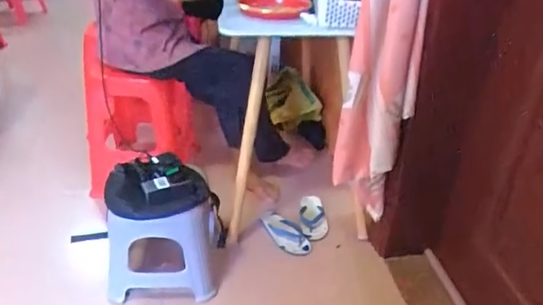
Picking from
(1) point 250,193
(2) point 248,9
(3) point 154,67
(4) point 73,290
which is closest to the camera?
(2) point 248,9

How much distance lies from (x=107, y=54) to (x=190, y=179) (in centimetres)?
53.3

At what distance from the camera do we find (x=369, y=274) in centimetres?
152.2

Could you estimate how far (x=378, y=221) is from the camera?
1.576 m

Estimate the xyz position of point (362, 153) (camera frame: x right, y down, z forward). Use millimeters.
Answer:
(251, 3, 1294)

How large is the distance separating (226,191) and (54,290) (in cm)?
93.4

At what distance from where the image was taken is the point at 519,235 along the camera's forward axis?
1296 mm

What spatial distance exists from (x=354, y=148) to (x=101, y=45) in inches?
33.79

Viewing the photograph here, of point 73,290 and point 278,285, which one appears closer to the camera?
point 278,285

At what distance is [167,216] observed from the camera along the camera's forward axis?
1227 millimetres

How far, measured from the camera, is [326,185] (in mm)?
1775

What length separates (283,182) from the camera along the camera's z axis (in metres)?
1.821

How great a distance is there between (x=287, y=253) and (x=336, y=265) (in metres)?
0.167

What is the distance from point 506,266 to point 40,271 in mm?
1839

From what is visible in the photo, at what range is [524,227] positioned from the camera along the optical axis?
1270mm

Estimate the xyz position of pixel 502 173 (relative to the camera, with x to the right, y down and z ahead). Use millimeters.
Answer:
(634, 59, 1288)

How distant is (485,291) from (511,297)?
0.076m

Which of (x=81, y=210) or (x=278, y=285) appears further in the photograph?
(x=81, y=210)

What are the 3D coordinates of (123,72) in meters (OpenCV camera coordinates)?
(-0.476, -0.258, 1.502)

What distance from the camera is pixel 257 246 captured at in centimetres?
160.9

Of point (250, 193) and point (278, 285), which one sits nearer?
point (278, 285)

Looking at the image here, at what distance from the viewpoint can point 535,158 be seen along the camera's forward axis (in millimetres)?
1123

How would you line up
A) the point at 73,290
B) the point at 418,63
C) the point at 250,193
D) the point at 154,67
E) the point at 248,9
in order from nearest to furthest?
the point at 418,63, the point at 248,9, the point at 154,67, the point at 250,193, the point at 73,290
